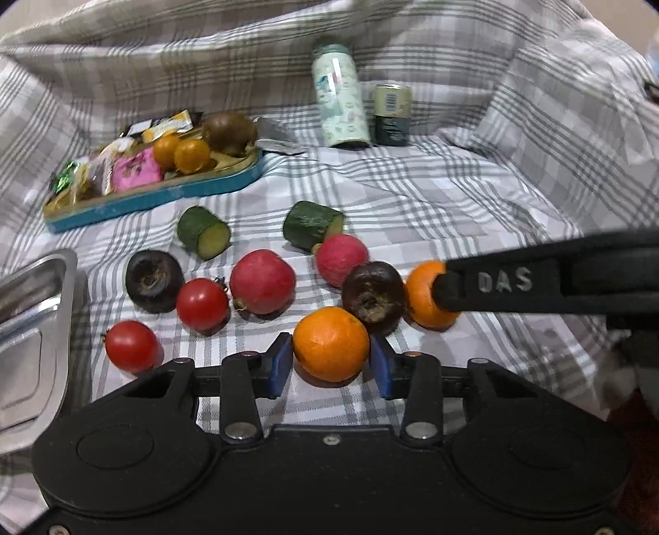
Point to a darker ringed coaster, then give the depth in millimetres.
Not found
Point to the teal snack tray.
(157, 198)
